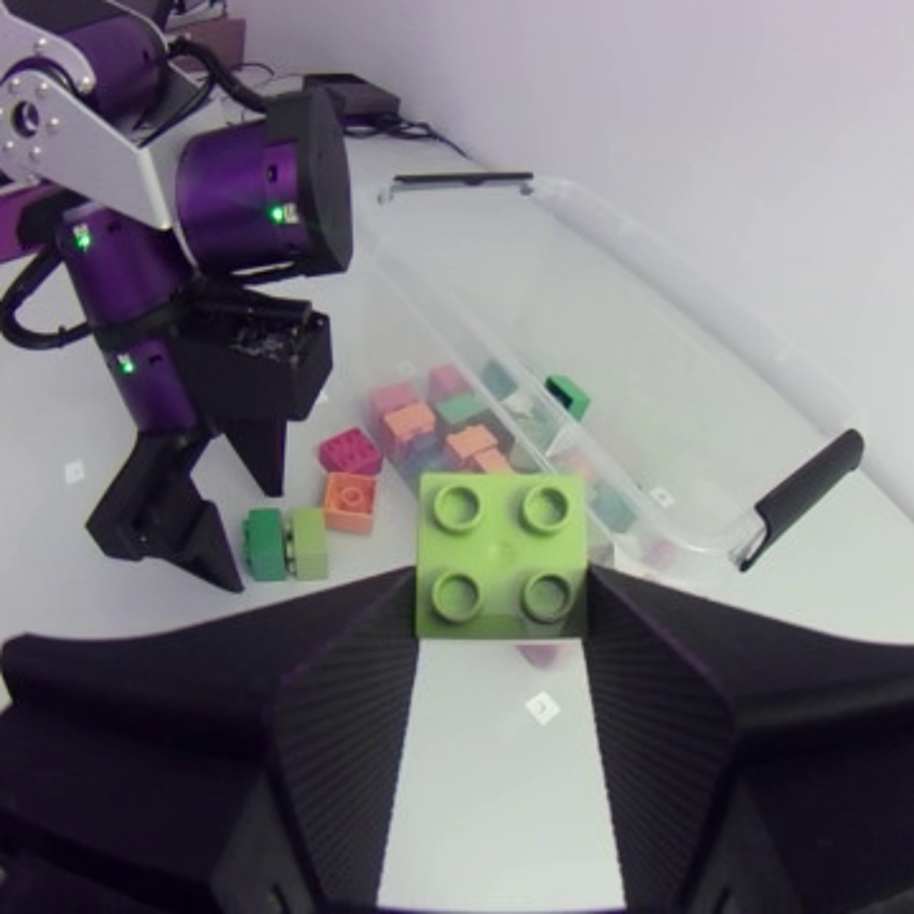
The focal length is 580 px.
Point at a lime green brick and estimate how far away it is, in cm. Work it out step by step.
Location: (501, 559)
Edges: (417, 556), (587, 556)
Size in pixels = 587 - 417 = 170 px
Actual size ≈ 3.1 cm
Distance = focal length * actual size / size in pixels = 580 * 3.1 / 170 = 10.6 cm
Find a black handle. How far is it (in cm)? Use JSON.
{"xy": [808, 483], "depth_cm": 21.2}
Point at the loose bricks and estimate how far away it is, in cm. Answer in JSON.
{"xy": [285, 539], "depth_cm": 32.4}
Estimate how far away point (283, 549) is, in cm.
29.9
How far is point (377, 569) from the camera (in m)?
0.340
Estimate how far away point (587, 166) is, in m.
0.745
